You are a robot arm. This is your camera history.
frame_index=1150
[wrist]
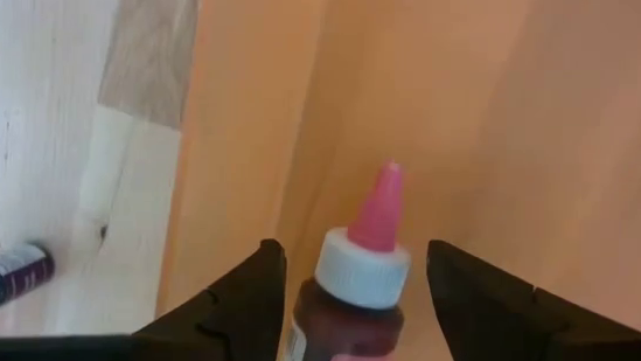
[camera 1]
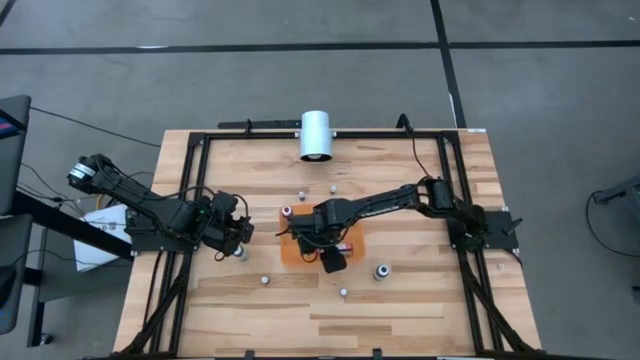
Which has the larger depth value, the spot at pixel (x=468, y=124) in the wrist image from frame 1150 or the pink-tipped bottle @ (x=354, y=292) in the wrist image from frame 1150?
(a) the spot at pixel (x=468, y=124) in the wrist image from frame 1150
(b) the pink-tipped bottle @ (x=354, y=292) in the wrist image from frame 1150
(a) the spot at pixel (x=468, y=124) in the wrist image from frame 1150

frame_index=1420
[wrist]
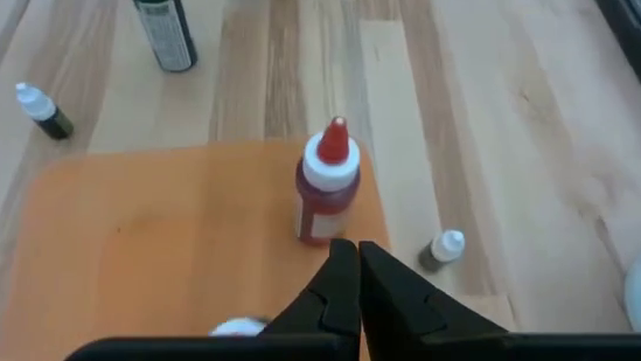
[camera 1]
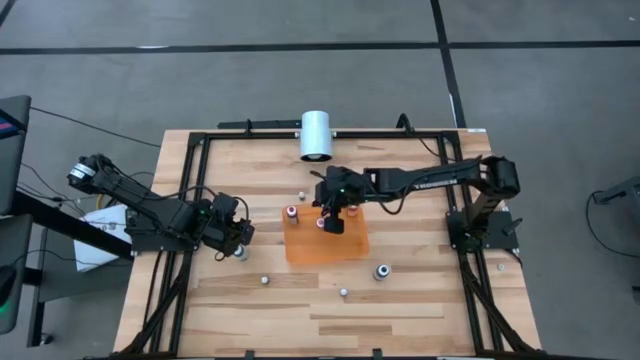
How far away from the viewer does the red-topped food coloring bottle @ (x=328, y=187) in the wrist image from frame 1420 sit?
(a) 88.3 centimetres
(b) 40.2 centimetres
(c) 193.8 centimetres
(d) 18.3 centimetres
(d) 18.3 centimetres

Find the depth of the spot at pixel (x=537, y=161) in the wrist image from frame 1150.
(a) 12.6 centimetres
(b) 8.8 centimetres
(a) 12.6 centimetres

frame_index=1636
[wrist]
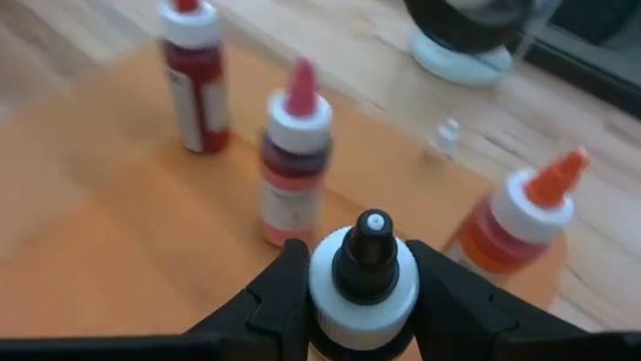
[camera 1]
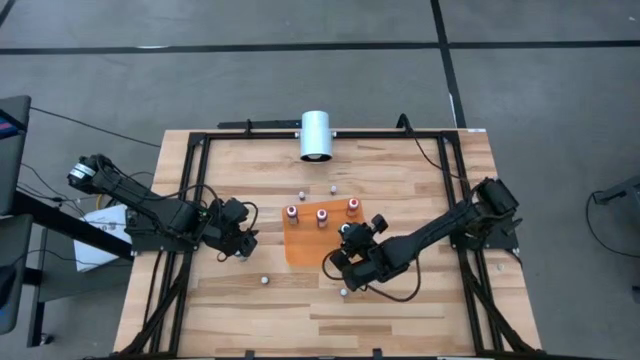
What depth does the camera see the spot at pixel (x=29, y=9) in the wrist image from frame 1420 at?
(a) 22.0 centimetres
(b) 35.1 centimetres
(b) 35.1 centimetres

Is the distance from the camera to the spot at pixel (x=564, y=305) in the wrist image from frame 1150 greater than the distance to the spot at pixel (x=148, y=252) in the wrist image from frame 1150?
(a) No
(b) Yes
(a) No

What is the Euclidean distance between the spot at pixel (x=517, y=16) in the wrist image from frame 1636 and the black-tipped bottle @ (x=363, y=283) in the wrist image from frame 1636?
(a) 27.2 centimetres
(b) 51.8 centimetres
(a) 27.2 centimetres

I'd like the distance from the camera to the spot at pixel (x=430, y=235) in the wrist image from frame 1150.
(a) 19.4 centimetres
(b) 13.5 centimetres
(b) 13.5 centimetres

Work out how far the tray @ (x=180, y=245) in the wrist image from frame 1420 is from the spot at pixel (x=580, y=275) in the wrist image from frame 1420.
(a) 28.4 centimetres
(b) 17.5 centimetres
(a) 28.4 centimetres

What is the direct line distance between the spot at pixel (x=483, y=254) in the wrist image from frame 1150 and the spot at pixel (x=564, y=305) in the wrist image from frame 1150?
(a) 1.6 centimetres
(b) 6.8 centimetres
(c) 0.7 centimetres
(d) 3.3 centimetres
(b) 6.8 centimetres

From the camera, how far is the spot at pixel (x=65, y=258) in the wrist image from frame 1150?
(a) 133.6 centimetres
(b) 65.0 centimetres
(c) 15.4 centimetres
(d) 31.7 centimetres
(c) 15.4 centimetres

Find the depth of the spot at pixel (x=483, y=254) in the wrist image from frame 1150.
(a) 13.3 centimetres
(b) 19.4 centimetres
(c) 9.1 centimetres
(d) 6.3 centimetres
(a) 13.3 centimetres

